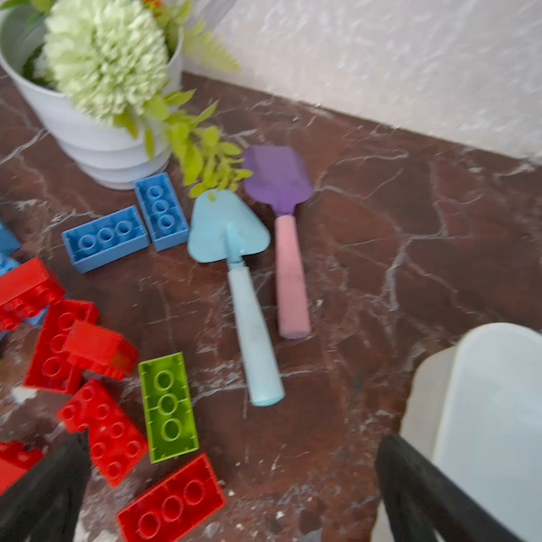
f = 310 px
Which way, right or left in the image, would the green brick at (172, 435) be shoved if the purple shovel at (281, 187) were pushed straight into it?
Left.
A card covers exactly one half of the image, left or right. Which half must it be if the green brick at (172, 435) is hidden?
Left.
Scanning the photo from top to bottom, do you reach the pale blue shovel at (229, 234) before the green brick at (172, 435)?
Yes.
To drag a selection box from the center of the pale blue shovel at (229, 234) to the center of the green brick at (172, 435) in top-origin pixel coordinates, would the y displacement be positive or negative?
Positive.
